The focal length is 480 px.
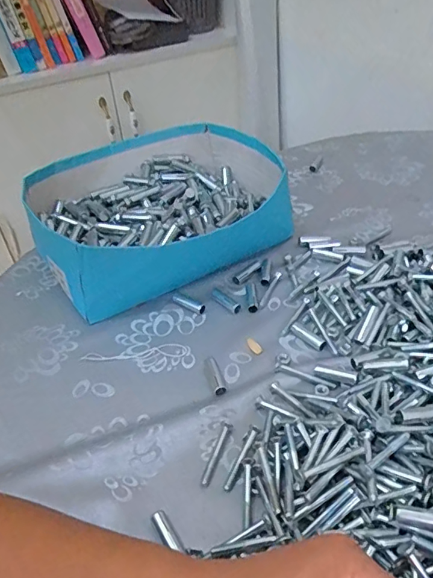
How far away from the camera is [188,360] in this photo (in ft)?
1.534

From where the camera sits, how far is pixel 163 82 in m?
1.249

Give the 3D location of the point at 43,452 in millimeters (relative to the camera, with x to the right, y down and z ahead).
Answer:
(-143, 136, 391)

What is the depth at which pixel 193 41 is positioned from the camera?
123.1cm

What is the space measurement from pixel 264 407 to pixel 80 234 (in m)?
0.306

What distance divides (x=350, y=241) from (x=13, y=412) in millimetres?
421

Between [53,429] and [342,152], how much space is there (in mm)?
619

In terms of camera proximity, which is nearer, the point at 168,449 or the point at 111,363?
the point at 168,449

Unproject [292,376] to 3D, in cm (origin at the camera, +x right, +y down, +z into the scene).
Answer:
(7.0, 8.1, 43.7)

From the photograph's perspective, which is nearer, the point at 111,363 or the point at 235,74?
the point at 111,363

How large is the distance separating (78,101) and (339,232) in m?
0.812

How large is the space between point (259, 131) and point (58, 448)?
46.13 inches

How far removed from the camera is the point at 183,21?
1.253 meters

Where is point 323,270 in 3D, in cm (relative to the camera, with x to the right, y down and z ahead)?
(12.4, -2.0, 55.5)

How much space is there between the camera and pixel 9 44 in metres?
1.092

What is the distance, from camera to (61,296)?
0.556m

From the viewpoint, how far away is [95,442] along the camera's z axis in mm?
398

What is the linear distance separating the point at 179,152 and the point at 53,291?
0.885 feet

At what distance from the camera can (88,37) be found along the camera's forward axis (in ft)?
3.947

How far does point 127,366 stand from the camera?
0.468 metres

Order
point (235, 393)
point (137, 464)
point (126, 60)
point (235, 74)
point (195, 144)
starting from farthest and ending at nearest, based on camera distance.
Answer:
point (235, 74), point (126, 60), point (195, 144), point (235, 393), point (137, 464)

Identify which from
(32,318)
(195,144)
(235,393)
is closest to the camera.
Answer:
(235,393)
